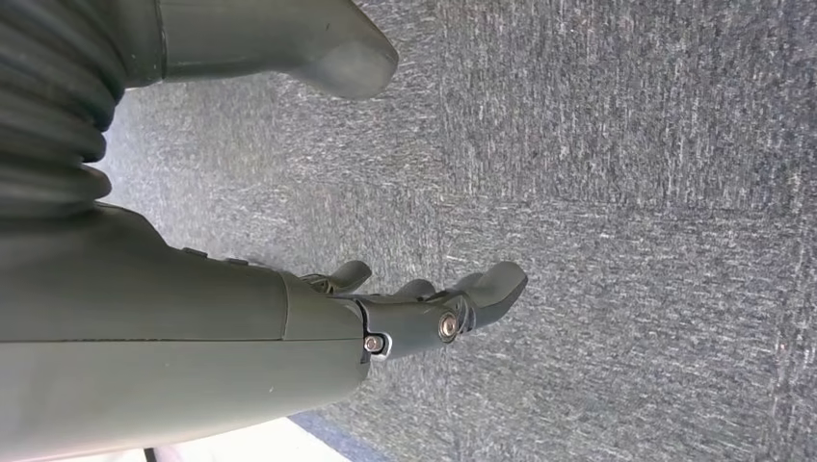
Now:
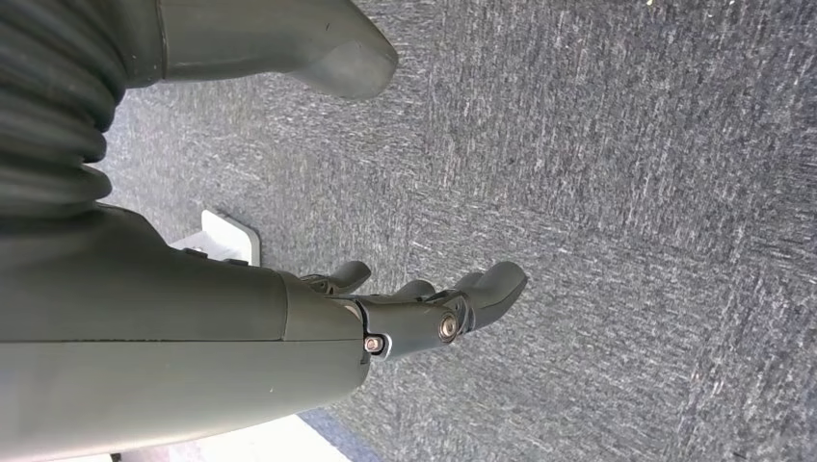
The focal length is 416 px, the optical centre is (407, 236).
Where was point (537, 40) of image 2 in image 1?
[541, 31]
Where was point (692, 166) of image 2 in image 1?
[727, 121]
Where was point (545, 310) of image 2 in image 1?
[596, 302]
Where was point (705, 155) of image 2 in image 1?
[739, 106]
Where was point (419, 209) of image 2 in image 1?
[448, 221]
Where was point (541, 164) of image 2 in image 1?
[566, 151]
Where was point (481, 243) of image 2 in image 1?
[516, 243]
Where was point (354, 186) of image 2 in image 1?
[380, 210]
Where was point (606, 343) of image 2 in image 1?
[670, 326]
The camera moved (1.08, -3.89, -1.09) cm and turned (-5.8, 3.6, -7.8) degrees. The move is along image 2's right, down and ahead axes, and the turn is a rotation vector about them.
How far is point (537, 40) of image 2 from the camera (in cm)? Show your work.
In image 1: (541, 31)
Lens distortion: small
Corrected for the turn = (541, 31) rotated by (5.8, -3.6, 7.8) degrees = (549, 0)
Parallax in y = 0 - 40 = -40 px
Pixels from centre = 0 - 236 = -236 px
Depth = (focal length * move down - pixels from centre * move ahead) / parallax = (416 * (-3.89) - (-236) * (-1.09)) / (-40) = (-1618.24 - 257.24) / (-40) = -1875.48 / (-40) = 46.9 cm
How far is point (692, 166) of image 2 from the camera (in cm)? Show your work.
In image 1: (727, 121)
Lens distortion: small
Corrected for the turn = (727, 121) rotated by (5.8, -3.6, 7.8) degrees = (710, 124)
Parallax in y = 124 - 166 = -42 px
Pixels from centre = 124 - 236 = -112 px
Depth = (focal length * move down - pixels from centre * move ahead) / parallax = (416 * (-3.89) - (-112) * (-1.09)) / (-42) = (-1618.24 - 122.08) / (-42) = -1740.32 / (-42) = 41.4 cm
